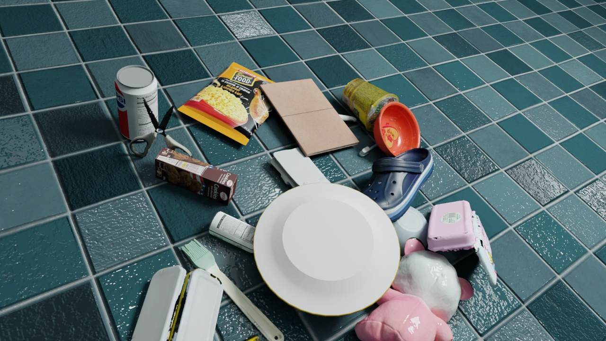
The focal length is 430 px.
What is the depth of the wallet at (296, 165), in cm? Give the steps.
Endpoints: (273, 153), (329, 182)
Actual span ≈ 12.4 cm
Span in pixels = √((329 - 273)² + (182 - 153)²) = 63 px
Depth = focal length · actual span / span in pixels = 430 · 12.4 / 63 = 84.6 cm
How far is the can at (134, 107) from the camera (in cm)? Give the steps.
Endpoints: (134, 65), (142, 135)
Actual span ≈ 13.1 cm
Span in pixels = √((142 - 134)² + (135 - 65)²) = 70 px
Depth = focal length · actual span / span in pixels = 430 · 13.1 / 70 = 80.5 cm
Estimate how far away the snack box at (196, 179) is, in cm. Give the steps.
Endpoints: (155, 159), (234, 191)
Actual span ≈ 15.2 cm
Span in pixels = √((234 - 155)² + (191 - 159)²) = 85 px
Depth = focal length · actual span / span in pixels = 430 · 15.2 / 85 = 76.9 cm
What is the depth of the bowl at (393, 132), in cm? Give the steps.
Endpoints: (396, 101), (396, 156)
Actual span ≈ 12.0 cm
Span in pixels = 156 - 101 = 55 px
Depth = focal length · actual span / span in pixels = 430 · 12.0 / 55 = 93.8 cm
